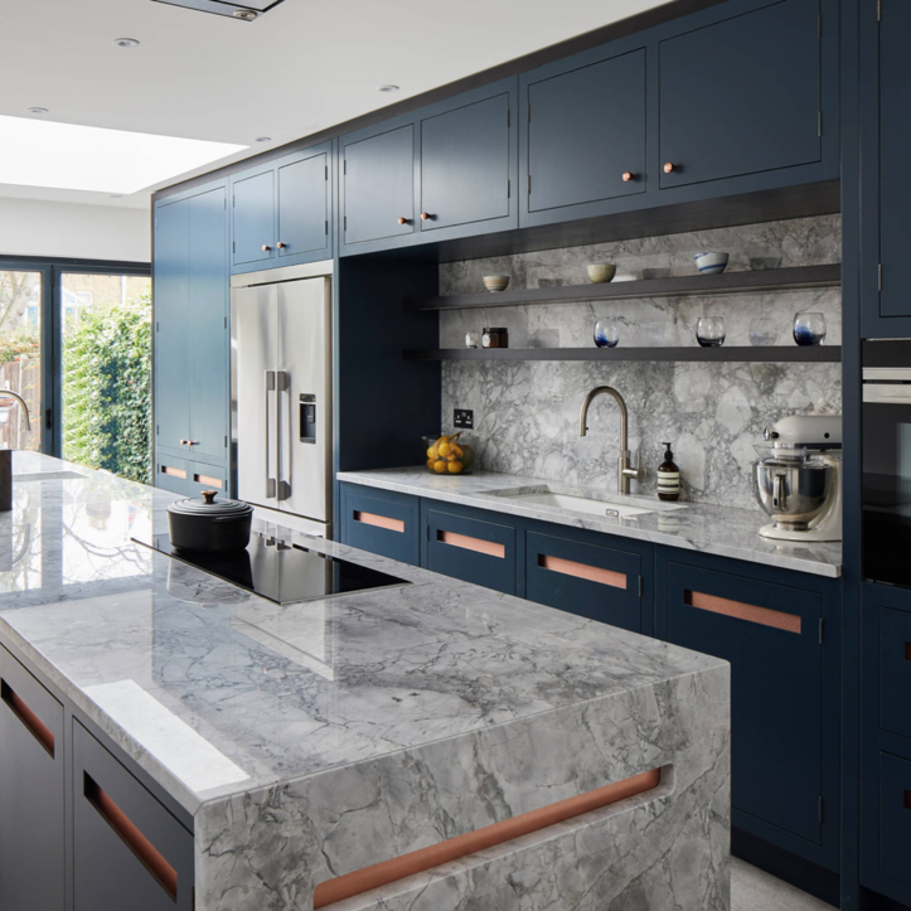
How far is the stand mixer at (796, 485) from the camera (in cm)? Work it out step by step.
Endpoints: (796, 414), (796, 540)
Real size ≈ 36.0 cm
Size in pixels = 540 - 414 = 126 px
Focal length ≈ 970 px
Distance from the camera = focal length × real size / size in pixels = 970 × 36.0 / 126 = 277.1 cm
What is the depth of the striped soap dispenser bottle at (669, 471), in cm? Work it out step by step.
Endpoints: (668, 442), (668, 501)
Real size ≈ 22.5 cm
Size in pixels = 501 - 442 = 59 px
Distance from the camera = focal length × real size / size in pixels = 970 × 22.5 / 59 = 369.9 cm
